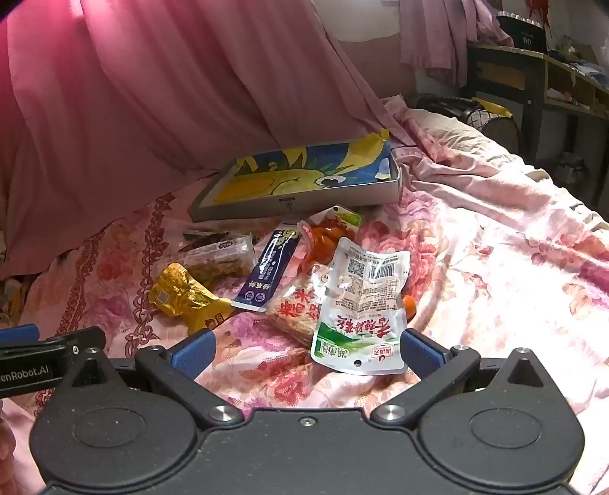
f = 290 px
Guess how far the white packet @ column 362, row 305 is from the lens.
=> Seen from the camera, the white packet @ column 362, row 305 lies at a depth of 29.8 cm.
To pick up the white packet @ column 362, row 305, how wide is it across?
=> The breadth of the white packet @ column 362, row 305 is about 8.8 cm.
